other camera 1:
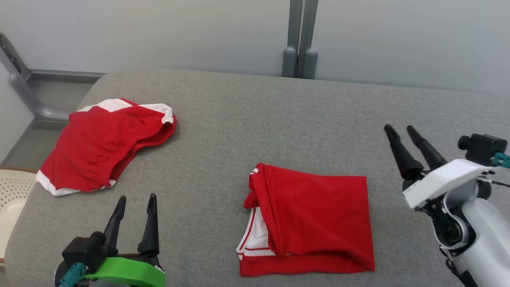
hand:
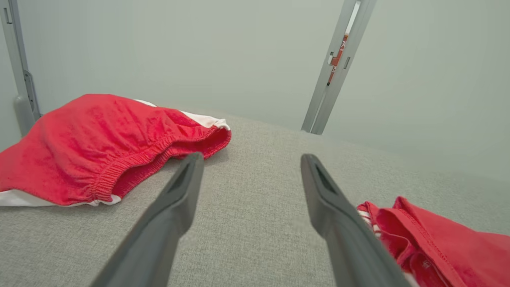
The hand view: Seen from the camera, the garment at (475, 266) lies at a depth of 219 millimetres.
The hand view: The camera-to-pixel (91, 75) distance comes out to 819 millimetres.
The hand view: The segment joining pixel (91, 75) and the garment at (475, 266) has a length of 1037 millimetres.
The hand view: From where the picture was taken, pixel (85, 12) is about 725 millimetres away.
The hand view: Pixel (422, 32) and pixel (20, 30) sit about 1262 millimetres from each other.
